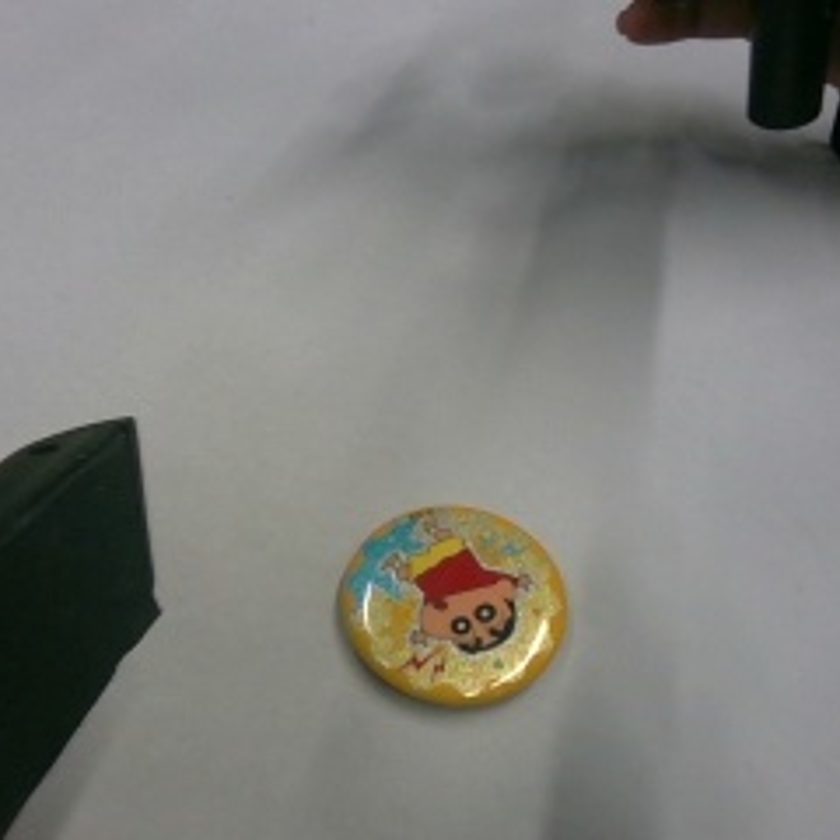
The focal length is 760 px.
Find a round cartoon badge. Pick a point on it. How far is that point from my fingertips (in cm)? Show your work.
Where the fingertips would meet: at (516, 433), depth ≈ 11.2 cm
Round cartoon badge: at (449, 586), depth ≈ 14.9 cm
Forward = object depth - fingertip depth = 14.9 - 11.2 = 3.7 cm
Right of the fingertips ≈ -1.0 cm
Down from the fingertips ≈ 3.1 cm
Straight-line distance = sqrt(forward^2 + right^2 + down^2) = sqrt(3.7^2 + (-1.0)^2 + 3.1^2) = 4.9 cm
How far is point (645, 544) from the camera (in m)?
0.167
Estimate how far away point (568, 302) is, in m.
0.220
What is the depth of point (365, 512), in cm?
16.6
